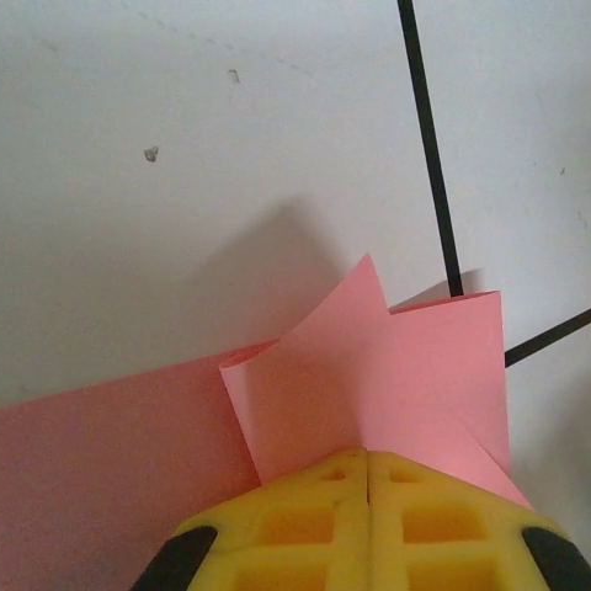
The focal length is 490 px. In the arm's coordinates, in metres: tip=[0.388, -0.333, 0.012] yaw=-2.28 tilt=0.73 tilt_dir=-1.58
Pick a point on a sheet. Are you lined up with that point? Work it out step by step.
Sheet: pixel (381, 369)
Spot straight below the gripper: (356, 472)
Gap right in the picture ≈ 0.004 m
Gap up in the picture ≈ 0.020 m
Picture right, in the arm's axes = (cos(yaw), sin(yaw)) = (cos(-2.28), sin(-2.28)) = (-0.651, -0.759)
Picture up, in the arm's axes = (-sin(yaw), cos(yaw)) = (0.759, -0.651)
Move = gap right × picture right + gap up × picture up = 0.004 × (-0.651, -0.759) + 0.020 × (0.759, -0.651) = (0.013, -0.016) m
Target = tip + move = (0.388, -0.333) + (0.013, -0.016) = (0.401, -0.349) m
Distance to move = √(0.013² + (-0.016)²) = 0.021 m
Lined up (within 0.02 m)? 0.021 ≥ 0.02, so no
